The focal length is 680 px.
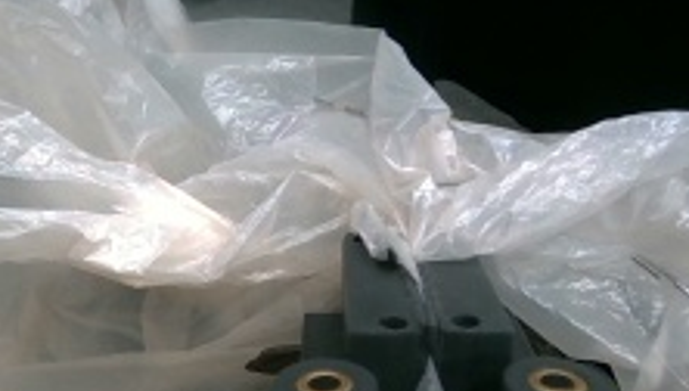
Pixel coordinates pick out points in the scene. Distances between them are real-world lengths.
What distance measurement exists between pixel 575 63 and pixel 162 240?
1.252 m

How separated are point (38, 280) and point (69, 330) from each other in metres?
0.014

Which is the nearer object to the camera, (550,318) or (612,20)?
(550,318)

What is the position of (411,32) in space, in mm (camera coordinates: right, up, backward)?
(141, 346, -1470)

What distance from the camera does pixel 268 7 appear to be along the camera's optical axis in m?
2.232

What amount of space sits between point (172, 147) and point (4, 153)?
36 millimetres

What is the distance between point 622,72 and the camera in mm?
1193

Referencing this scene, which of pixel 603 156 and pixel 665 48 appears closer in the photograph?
pixel 603 156

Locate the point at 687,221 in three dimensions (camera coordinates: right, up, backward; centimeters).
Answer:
(6.9, -0.5, -13.7)

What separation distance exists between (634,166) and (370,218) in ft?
0.221

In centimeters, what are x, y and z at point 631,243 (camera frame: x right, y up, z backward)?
(5.8, -1.0, -13.8)

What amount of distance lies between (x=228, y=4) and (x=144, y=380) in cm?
225.7

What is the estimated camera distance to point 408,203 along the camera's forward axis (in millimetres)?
123

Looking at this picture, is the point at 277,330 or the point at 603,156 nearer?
the point at 277,330

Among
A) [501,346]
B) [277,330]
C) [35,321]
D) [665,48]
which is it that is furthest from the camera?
[665,48]

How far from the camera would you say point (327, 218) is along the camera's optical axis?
12.3 centimetres

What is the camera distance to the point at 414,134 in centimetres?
14.3

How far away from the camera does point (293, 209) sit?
4.91 inches

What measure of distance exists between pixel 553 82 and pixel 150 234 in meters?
1.287

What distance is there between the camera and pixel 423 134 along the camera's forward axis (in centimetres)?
14.3

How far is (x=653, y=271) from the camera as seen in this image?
0.442 feet

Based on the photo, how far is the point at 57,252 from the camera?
0.114 metres

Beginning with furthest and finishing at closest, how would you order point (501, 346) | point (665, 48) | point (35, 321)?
point (665, 48)
point (35, 321)
point (501, 346)
